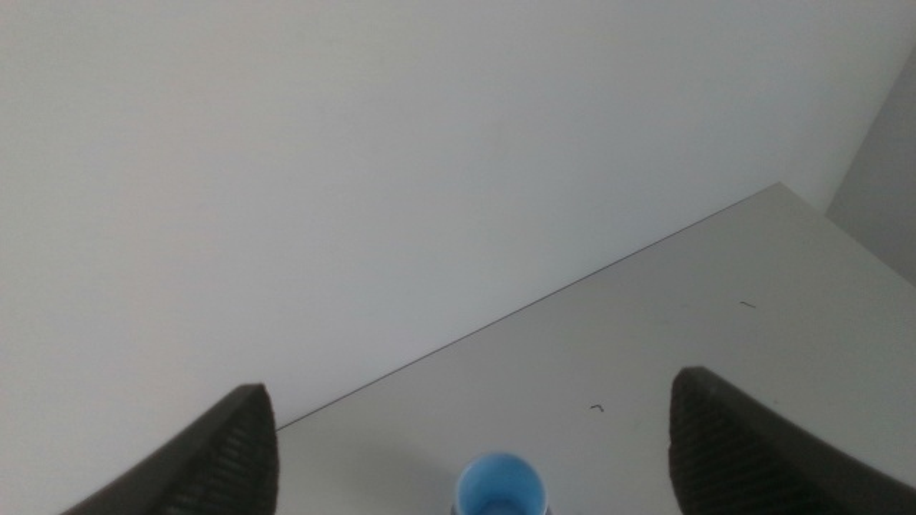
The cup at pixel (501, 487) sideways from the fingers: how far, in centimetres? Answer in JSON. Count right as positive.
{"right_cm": 3}
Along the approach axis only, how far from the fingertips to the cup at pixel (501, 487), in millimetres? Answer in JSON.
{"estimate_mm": 319}
